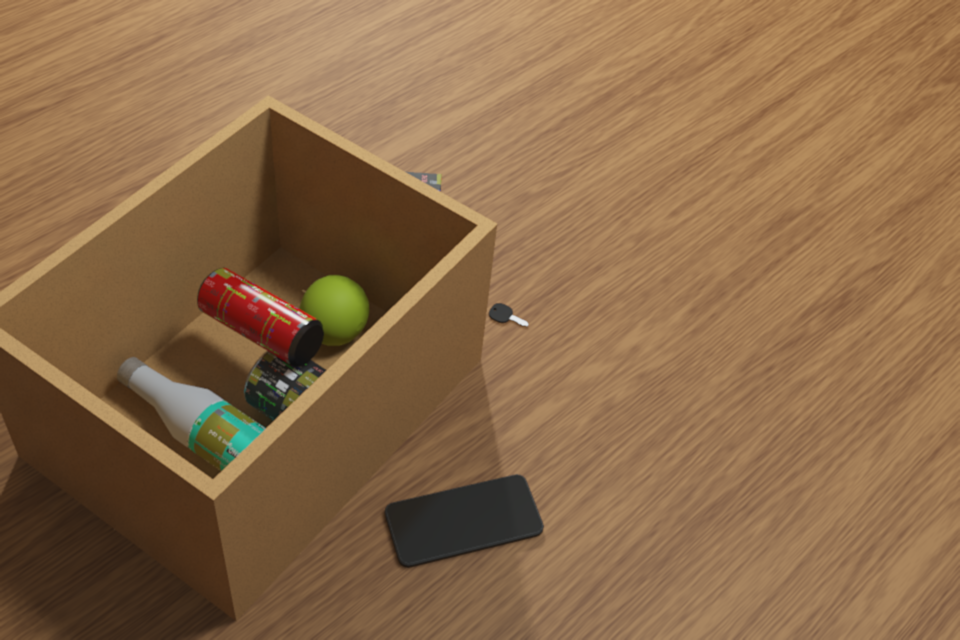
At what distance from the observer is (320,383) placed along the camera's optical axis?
3.422 ft

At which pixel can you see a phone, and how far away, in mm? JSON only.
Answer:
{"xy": [463, 520], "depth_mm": 1208}

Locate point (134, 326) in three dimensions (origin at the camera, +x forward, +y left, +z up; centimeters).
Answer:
(126.2, 36.4, -0.7)

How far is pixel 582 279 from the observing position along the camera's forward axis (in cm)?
144.1

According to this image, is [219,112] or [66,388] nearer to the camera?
[66,388]

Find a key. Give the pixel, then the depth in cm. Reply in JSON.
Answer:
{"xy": [504, 314], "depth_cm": 139.3}

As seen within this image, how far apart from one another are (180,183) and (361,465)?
0.337m

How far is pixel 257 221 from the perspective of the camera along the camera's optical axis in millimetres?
1362

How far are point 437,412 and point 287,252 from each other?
28.9cm

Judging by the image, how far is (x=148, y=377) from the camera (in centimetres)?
124.4

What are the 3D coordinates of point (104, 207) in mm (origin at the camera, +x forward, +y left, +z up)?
(1459, 458, 137)

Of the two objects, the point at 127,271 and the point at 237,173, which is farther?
the point at 237,173

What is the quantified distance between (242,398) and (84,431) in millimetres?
257

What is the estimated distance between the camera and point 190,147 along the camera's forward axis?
5.044ft

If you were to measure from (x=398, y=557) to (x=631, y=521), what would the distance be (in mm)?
244

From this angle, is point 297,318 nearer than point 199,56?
Yes

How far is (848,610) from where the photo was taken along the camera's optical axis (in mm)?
1185

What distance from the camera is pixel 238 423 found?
3.933 feet

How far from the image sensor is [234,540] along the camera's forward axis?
103.4cm
